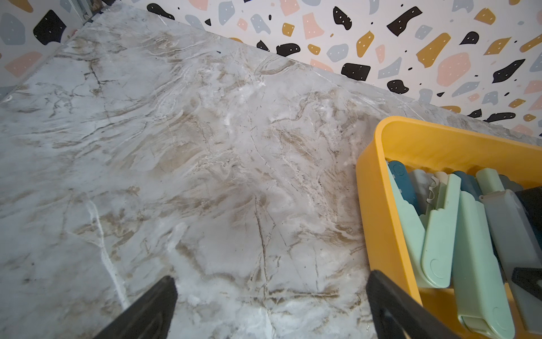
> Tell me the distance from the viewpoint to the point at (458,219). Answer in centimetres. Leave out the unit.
21.8
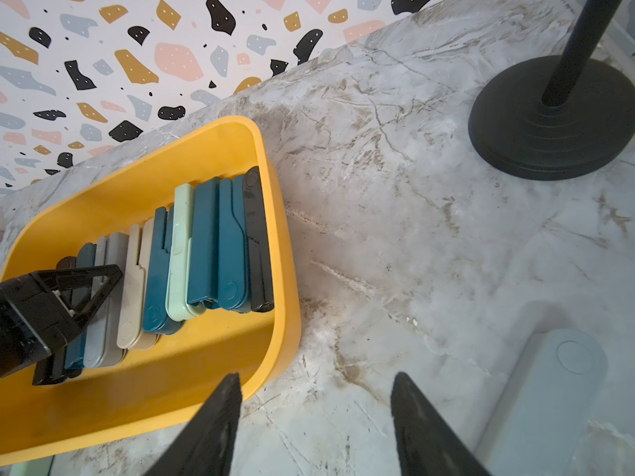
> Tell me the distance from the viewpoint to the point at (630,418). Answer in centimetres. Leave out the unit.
15.9
